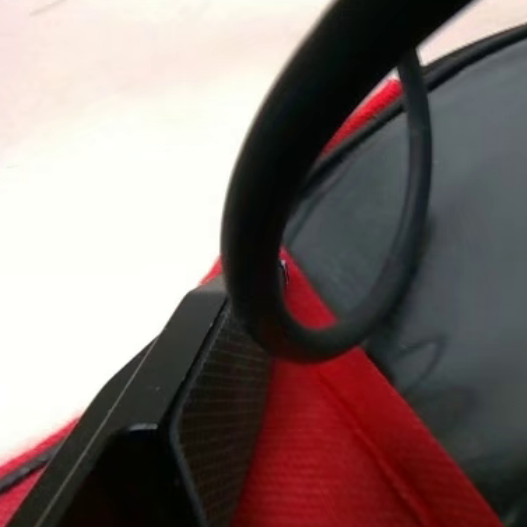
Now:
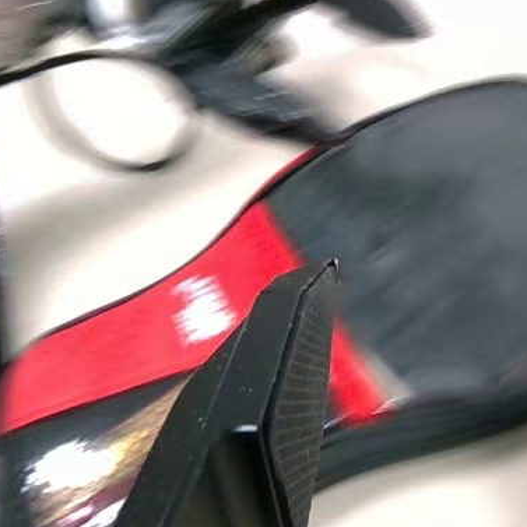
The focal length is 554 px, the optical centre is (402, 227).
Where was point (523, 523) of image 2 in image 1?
out of view
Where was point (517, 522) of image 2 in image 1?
out of view
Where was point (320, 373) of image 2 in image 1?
on the gripper
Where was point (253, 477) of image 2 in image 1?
on the gripper
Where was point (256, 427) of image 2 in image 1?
on the gripper
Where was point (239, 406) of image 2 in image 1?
on the gripper
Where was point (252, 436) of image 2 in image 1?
on the gripper
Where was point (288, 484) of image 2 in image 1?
on the gripper
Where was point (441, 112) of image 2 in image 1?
out of view
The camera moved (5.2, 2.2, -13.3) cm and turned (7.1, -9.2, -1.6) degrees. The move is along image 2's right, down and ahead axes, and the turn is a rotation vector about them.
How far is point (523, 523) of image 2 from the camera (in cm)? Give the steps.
In image 1: out of view, so can't triangulate
Depth by eye ≈ 16.3 cm
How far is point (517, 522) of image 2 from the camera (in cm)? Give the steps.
In image 1: out of view, so can't triangulate
Depth by eye ≈ 16.3 cm
